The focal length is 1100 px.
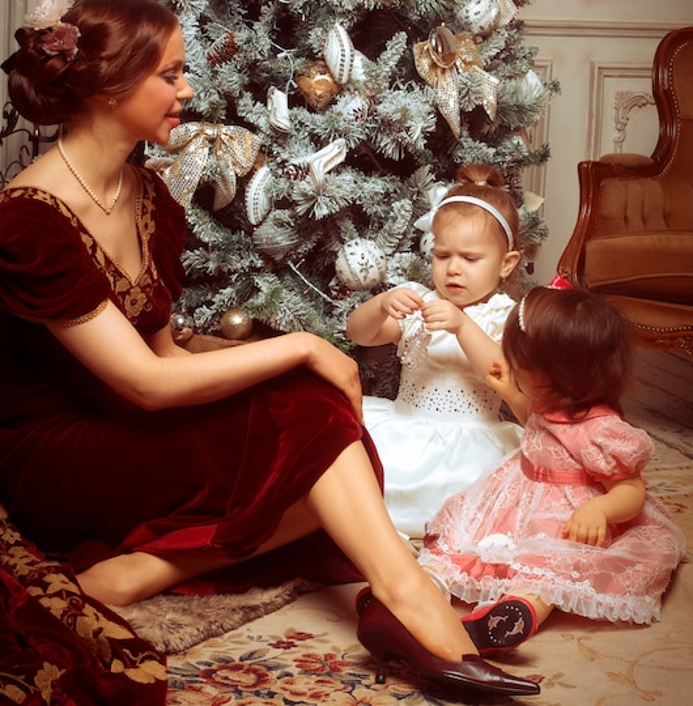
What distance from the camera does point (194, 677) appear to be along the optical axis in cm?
168

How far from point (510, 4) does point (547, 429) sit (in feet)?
4.97

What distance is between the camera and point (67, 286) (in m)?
1.69

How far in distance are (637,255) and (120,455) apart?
6.77 ft

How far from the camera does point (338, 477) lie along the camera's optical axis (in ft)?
5.64

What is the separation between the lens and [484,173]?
2593 millimetres

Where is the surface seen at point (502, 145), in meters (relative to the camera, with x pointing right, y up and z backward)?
(0.44, 0.59, -3.10)

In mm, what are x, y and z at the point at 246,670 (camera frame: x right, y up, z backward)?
(-156, -494, -1716)

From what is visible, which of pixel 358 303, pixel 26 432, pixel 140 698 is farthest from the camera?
pixel 358 303

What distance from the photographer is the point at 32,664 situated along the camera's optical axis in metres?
1.55

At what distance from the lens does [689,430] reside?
132 inches

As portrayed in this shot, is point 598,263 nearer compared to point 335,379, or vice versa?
point 335,379

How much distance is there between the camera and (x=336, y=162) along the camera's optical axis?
2.82 m

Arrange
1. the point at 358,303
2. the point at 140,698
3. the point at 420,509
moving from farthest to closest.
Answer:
the point at 358,303 > the point at 420,509 > the point at 140,698

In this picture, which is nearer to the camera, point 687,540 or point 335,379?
point 335,379

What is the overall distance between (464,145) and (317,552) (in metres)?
1.41

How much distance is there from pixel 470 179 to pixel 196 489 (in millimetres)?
1134

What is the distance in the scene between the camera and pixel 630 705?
5.41 ft

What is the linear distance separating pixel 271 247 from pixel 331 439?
1294mm

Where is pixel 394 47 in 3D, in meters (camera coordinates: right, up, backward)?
(0.12, 0.80, -2.86)

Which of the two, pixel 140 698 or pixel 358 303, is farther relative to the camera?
pixel 358 303

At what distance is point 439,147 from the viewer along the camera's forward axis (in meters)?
3.18

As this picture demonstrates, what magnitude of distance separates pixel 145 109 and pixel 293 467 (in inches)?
24.8
